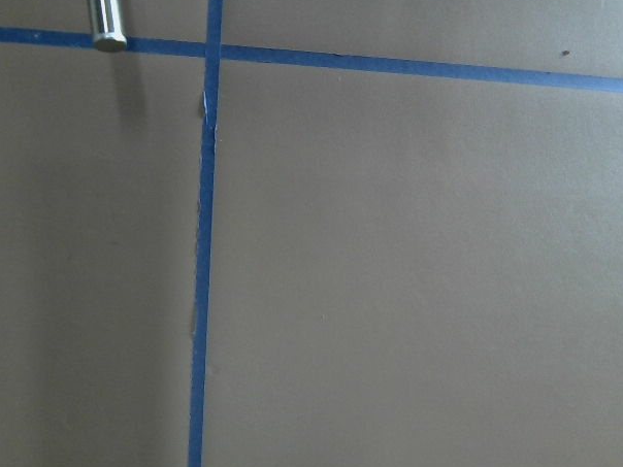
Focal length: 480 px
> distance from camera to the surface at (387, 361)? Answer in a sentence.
It's roughly 361 millimeters from the lens.
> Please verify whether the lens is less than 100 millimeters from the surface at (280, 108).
No.
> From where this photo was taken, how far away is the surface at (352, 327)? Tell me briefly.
357 millimeters.
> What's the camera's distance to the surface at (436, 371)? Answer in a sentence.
The surface at (436, 371) sits about 365 millimeters away.
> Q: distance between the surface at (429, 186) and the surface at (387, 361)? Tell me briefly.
Just about 136 millimeters.
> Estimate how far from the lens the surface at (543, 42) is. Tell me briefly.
352 millimeters, roughly.
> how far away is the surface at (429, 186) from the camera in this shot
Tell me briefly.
Around 353 millimeters.
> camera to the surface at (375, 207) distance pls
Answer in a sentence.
The depth is 351 millimeters.
